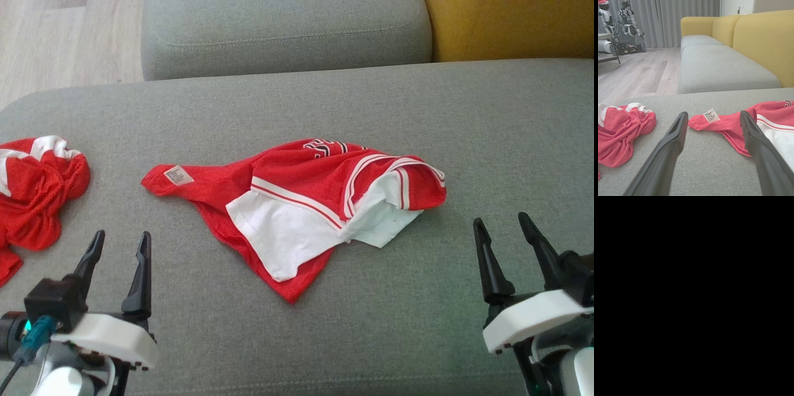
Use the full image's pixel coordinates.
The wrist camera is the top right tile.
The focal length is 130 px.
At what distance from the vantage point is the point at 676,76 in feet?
5.641

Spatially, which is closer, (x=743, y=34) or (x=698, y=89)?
(x=698, y=89)

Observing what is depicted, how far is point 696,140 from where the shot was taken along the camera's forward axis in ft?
0.936

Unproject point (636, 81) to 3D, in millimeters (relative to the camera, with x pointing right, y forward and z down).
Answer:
(-675, 1616, -180)

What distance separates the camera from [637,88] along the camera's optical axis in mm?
1456

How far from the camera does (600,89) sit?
1.477 meters

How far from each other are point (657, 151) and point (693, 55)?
3.504 ft

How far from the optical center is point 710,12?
130.72 inches

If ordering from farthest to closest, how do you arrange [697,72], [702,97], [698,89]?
[697,72] → [698,89] → [702,97]

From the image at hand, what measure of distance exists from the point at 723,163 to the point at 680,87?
0.518 m

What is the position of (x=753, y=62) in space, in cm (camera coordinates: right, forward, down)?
(42.7, 95.0, -26.9)

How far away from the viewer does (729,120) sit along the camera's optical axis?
0.278 m

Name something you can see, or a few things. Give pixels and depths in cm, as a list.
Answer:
- garment (783, 122): 27.8 cm

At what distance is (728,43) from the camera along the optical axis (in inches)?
66.35

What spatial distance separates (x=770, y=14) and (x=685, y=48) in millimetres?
874

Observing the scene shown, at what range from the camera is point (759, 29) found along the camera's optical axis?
0.973m

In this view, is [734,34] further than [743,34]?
Yes

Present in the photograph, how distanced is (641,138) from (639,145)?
22 millimetres
